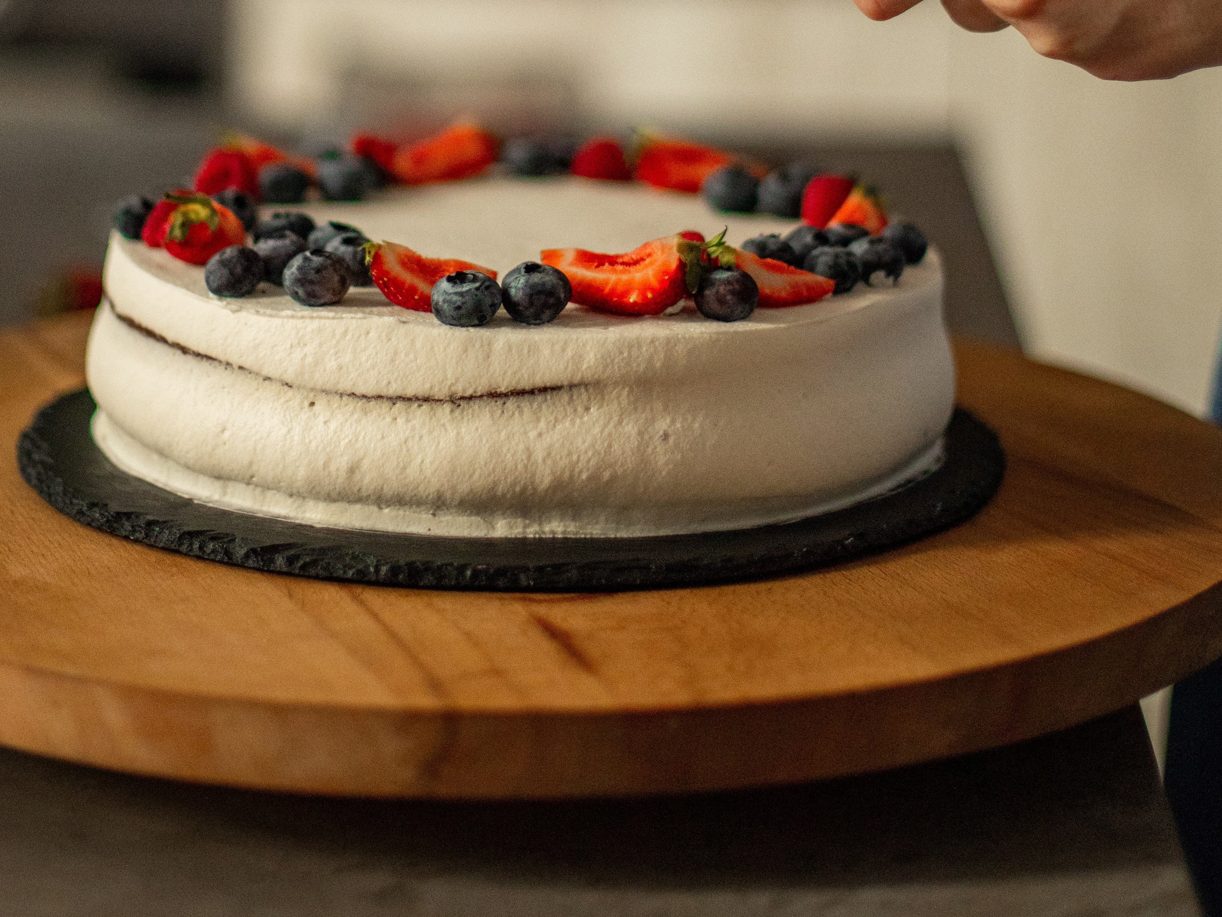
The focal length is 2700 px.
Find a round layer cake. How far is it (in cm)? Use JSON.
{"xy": [517, 384], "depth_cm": 71.7}
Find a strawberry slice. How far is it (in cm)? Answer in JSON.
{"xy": [632, 275], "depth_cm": 73.7}
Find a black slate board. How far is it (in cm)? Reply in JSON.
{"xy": [493, 564], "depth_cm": 68.8}
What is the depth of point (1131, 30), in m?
0.699
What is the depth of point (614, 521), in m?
0.725
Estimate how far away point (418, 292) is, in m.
0.733
